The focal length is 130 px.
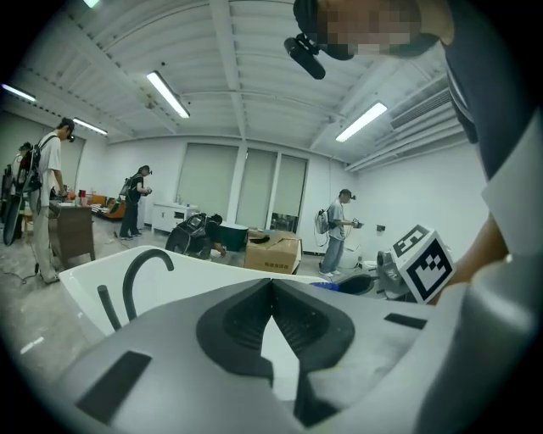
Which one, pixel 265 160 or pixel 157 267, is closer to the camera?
pixel 157 267

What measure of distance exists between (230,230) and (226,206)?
38.89 inches

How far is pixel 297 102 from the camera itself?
1.677 m

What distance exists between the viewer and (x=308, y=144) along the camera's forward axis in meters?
3.216

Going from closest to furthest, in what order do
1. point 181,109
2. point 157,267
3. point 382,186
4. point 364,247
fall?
point 157,267 → point 181,109 → point 382,186 → point 364,247

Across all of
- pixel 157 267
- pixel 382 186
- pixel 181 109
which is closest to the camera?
pixel 157 267

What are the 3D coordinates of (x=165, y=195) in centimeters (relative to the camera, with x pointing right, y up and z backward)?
(-307.4, 62.0, -312.9)

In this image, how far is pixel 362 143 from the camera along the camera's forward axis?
8.312ft

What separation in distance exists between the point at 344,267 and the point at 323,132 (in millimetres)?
3214

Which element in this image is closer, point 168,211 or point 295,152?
point 168,211

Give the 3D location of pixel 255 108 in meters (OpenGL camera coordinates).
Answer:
(-0.306, 2.208, -2.144)

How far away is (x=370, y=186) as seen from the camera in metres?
3.086

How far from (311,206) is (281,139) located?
204.6 cm

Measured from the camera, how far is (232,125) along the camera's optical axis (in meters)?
2.788

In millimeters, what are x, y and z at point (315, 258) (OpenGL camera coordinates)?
(1237, -1167, -3392)

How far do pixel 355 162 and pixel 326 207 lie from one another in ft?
5.109

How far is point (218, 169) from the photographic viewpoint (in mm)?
3324

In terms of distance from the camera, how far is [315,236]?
3628 millimetres

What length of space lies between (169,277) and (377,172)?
14.866ft

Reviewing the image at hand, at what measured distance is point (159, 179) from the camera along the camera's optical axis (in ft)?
10.053

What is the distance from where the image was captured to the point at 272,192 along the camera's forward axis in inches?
136.43

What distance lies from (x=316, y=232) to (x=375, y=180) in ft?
7.419
